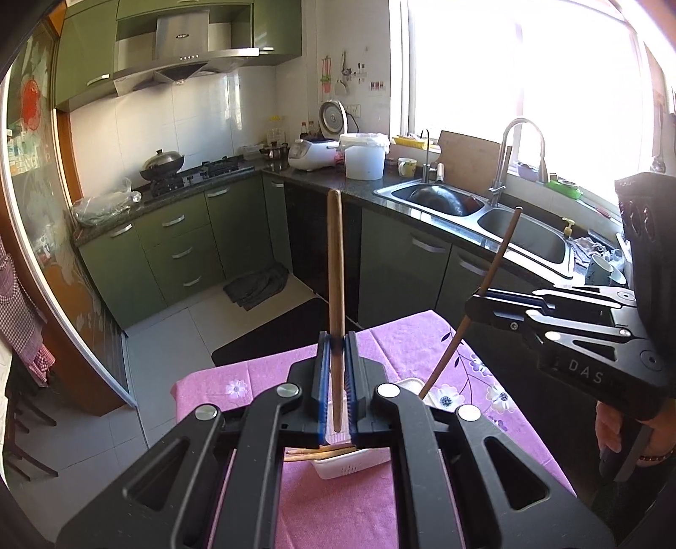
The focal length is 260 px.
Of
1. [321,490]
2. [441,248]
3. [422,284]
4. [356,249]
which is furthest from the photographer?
[356,249]

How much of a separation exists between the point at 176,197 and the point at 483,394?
1610 millimetres

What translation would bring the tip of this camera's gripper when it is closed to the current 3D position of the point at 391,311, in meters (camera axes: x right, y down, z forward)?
(0.253, 0.120, 1.014)

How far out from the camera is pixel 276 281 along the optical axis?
6.060ft

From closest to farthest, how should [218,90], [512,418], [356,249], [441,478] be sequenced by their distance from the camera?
[441,478] → [512,418] → [356,249] → [218,90]

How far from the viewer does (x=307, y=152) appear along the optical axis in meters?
1.276

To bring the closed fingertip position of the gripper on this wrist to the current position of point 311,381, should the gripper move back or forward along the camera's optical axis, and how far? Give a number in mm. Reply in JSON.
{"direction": "back", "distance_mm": 41}

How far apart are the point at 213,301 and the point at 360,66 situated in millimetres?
1868

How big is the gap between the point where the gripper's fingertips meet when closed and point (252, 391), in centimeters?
37.0

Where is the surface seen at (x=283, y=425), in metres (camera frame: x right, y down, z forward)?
(-0.016, 0.045, 0.069)

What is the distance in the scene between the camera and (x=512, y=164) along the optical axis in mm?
943

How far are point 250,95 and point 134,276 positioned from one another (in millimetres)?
1641

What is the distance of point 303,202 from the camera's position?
1319 millimetres

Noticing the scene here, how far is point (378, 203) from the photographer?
0.930m

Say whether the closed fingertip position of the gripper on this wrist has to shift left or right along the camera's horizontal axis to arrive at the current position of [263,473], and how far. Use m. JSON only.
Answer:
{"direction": "left", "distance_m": 0.017}

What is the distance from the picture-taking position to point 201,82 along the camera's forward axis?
1.355 metres

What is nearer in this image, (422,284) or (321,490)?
(321,490)

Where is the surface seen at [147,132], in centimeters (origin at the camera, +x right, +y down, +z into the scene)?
(-135.0, -103.9, 128.4)

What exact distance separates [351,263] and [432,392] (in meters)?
0.868

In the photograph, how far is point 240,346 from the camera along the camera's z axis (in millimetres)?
1386

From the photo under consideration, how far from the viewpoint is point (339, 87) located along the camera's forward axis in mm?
1423

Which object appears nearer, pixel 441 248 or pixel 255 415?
pixel 255 415

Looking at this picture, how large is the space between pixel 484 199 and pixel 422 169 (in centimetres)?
36.2

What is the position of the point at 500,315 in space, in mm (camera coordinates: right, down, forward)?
(100, 24, 134)

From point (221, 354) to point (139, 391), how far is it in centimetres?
57.6

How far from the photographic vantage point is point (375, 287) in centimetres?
116.2

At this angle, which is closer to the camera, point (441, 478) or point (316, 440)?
point (441, 478)
